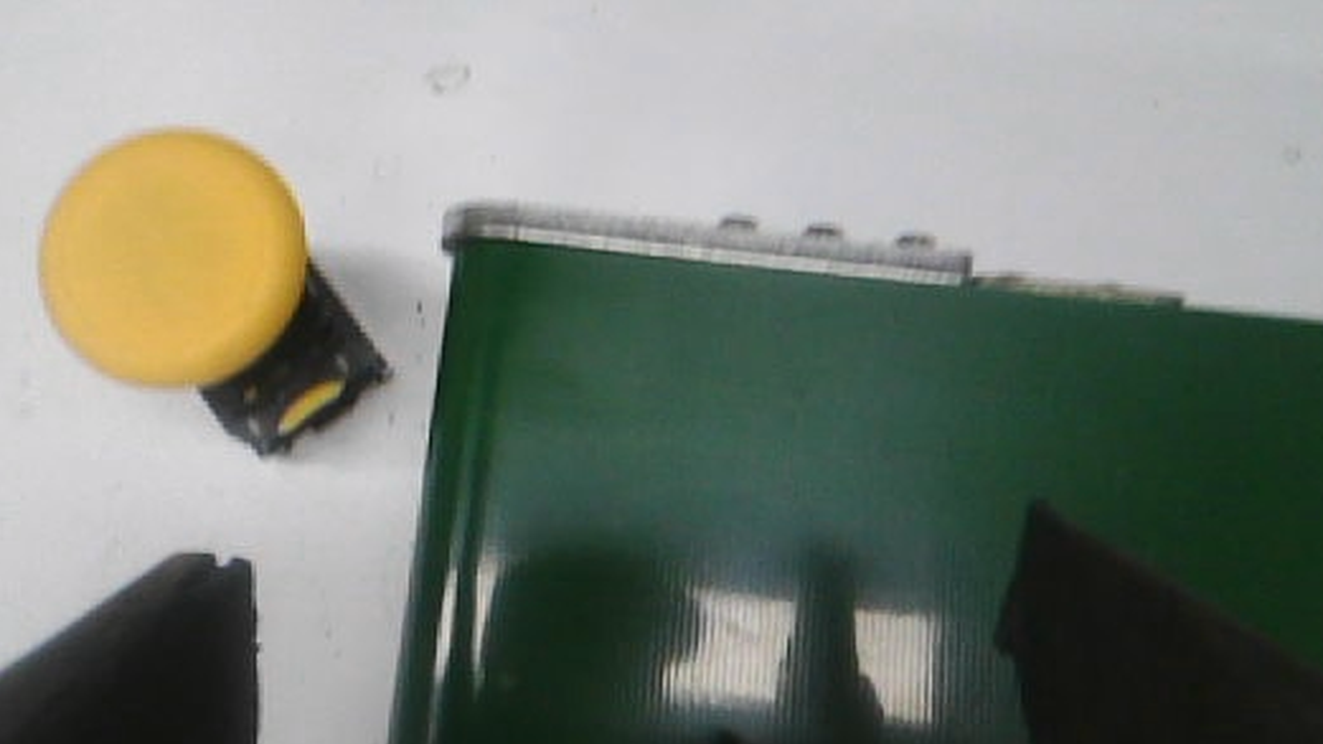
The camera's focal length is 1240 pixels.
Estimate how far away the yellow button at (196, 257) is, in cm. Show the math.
Physical span ~ 3.8 cm
Edge pixels: (41, 257), (305, 257)
Span in pixels = 305 - 41 = 264 px
Distance = focal length * physical span / span in pixels = 1240 * 3.8 / 264 = 17.8 cm
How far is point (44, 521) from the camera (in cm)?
24.8
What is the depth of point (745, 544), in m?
0.183
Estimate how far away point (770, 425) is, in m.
0.186
